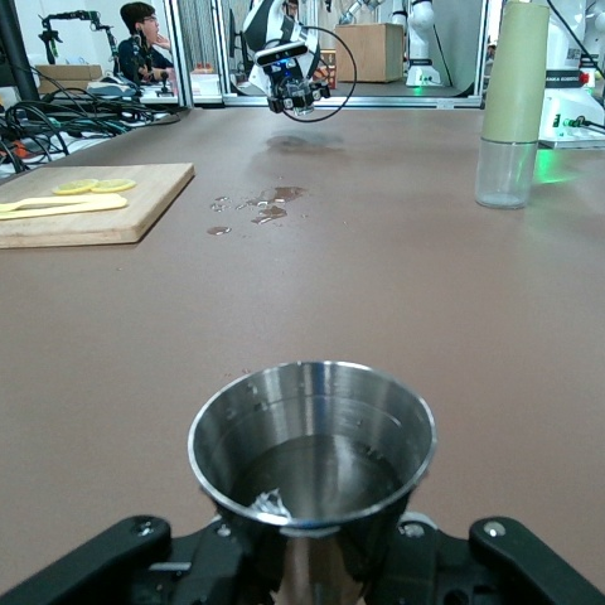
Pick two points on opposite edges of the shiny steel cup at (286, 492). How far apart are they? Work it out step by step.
Actual size ≈ 4.8 cm
Edges: (249, 568), (350, 363)
Size in the image = √((350 − 249)² + (568 − 363)²) = 229 px
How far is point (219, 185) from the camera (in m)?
0.74
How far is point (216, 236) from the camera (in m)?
0.54
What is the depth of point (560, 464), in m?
0.24
